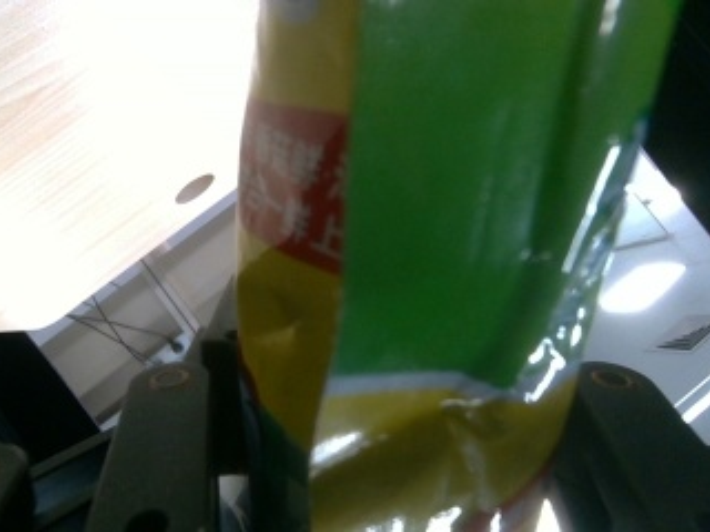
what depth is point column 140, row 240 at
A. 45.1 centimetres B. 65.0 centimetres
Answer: B.
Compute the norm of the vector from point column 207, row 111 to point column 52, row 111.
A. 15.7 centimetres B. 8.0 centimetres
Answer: A.
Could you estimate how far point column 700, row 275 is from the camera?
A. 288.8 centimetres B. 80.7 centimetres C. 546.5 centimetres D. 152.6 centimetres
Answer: A.
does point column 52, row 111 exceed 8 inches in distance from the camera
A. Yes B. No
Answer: A.
